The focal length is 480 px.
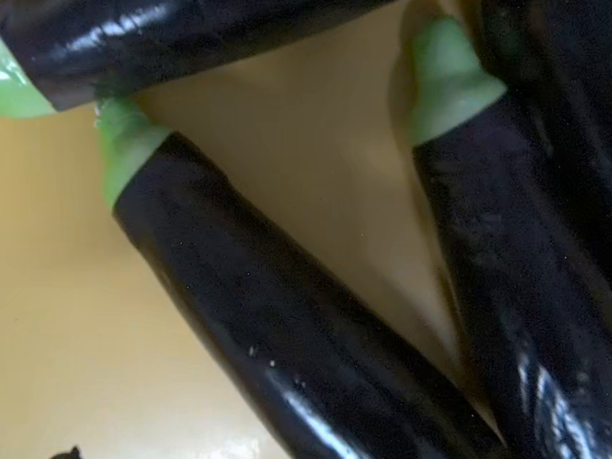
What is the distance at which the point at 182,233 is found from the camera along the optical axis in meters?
0.117

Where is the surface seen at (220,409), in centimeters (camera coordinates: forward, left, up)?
(15.5, 2.8, -5.3)

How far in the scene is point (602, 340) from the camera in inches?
4.75

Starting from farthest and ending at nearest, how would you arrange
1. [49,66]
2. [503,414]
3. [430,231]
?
[430,231], [503,414], [49,66]

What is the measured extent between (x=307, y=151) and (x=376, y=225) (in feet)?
0.099

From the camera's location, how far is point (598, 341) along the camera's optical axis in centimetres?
12.1

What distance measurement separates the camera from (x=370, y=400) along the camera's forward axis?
0.386ft

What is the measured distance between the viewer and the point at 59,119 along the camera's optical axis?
135 mm

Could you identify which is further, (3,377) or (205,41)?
(3,377)

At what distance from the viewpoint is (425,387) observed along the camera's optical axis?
0.121 m

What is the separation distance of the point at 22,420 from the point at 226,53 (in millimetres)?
125

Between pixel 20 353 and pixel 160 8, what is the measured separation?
0.109 meters

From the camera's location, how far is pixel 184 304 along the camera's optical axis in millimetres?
120

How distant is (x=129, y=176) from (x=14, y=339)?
7.0 centimetres

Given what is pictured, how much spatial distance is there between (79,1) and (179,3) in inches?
0.87

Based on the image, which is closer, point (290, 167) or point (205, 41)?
point (205, 41)

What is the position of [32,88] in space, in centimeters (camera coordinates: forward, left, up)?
(11.1, 6.7, 3.2)

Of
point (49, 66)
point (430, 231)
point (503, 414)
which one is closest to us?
point (49, 66)

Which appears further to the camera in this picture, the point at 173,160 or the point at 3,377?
the point at 3,377

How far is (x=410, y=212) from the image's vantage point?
0.494 feet

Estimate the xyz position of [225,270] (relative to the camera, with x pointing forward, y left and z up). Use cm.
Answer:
(11.7, 2.0, -0.9)

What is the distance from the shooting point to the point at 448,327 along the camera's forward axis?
15.8 cm

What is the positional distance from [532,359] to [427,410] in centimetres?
2.9
